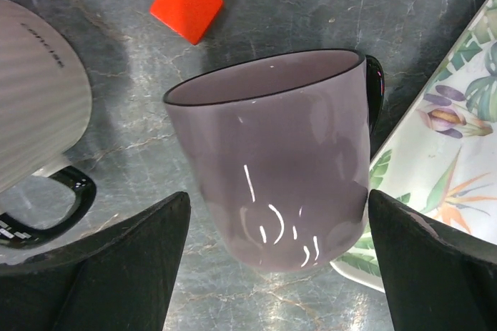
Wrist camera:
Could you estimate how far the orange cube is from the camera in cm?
The camera is 14.2 cm from the orange cube.
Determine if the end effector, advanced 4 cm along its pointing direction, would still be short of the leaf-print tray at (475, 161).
yes
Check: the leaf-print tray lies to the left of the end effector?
no
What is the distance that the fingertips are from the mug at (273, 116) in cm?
It measures 5.5 cm.
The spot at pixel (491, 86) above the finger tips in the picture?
Yes.
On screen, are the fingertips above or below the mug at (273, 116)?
In the picture, the fingertips are below the mug at (273, 116).
